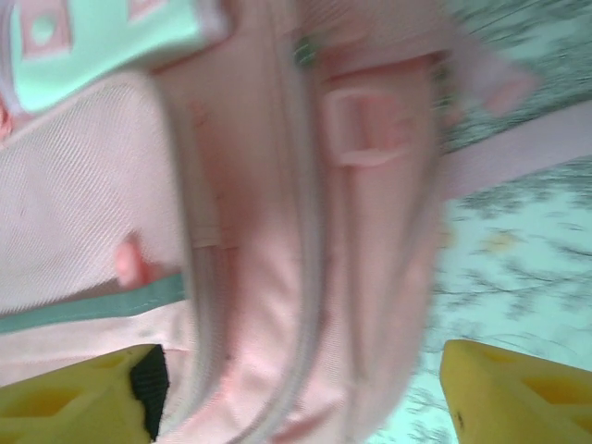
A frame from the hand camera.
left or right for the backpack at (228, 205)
Left.

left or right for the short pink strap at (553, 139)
Right.

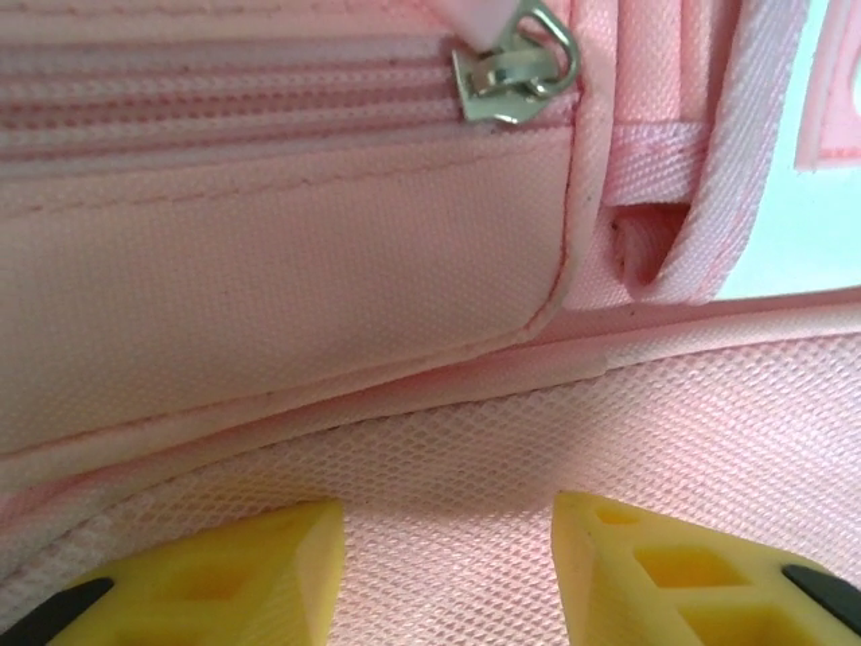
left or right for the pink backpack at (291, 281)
Left.

